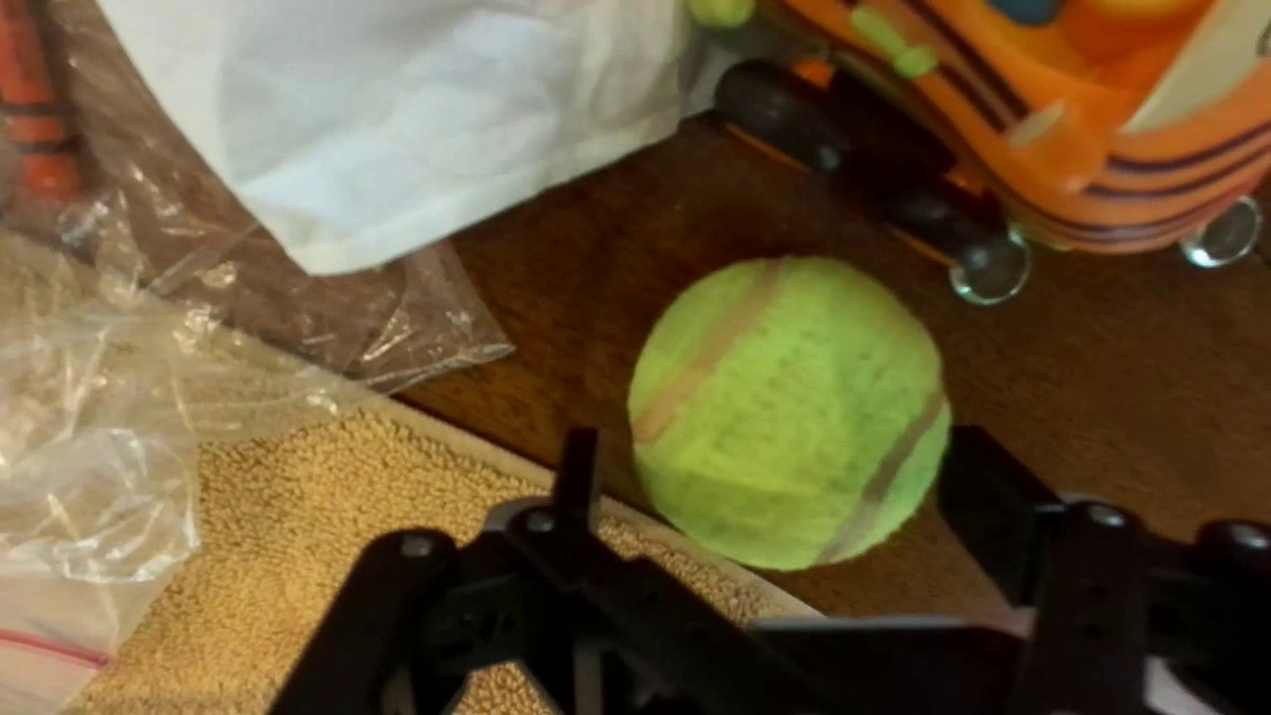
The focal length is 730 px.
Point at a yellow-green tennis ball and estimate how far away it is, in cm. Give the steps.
Pixel: (788, 413)
Edges: (631, 436), (945, 390)
Apparent span = sqrt((945 - 631)^2 + (436 - 390)^2) = 317 px
Physical span: about 6.4 cm
Distance from the camera = focal length * physical span / apparent span = 730 * 6.4 / 317 = 14.7 cm
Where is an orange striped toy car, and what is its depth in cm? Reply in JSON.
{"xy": [1081, 128], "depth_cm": 10.9}
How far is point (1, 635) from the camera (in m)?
0.14
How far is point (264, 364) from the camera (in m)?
0.15
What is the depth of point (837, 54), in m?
0.13
